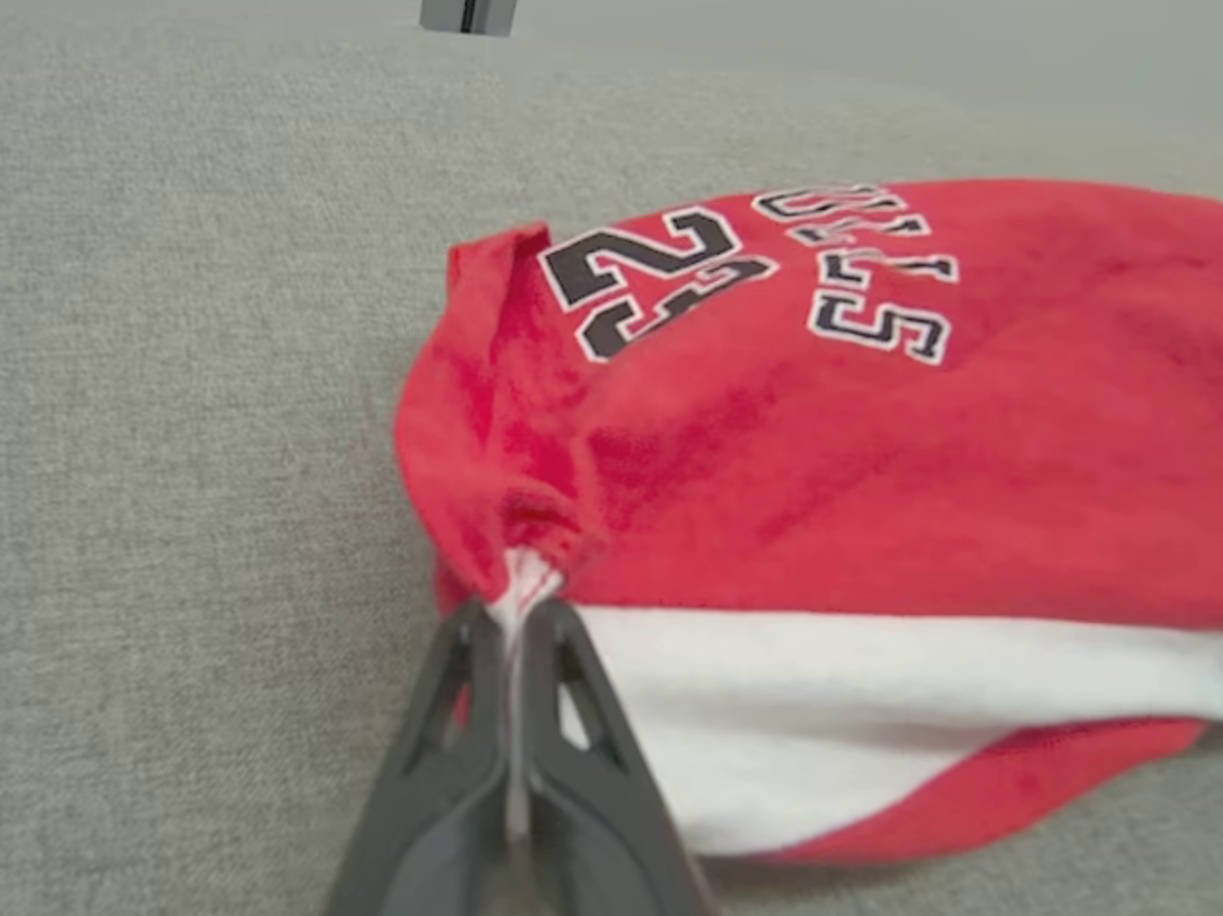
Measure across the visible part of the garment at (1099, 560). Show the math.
Real size ≈ 10.4 cm
Edge pixels: (1041, 183), (1131, 765)
Size in pixels = √((1131 - 1041)² + (765 - 183)²) = 589 px
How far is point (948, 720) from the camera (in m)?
0.132
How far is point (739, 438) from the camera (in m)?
0.131
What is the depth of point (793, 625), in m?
0.128
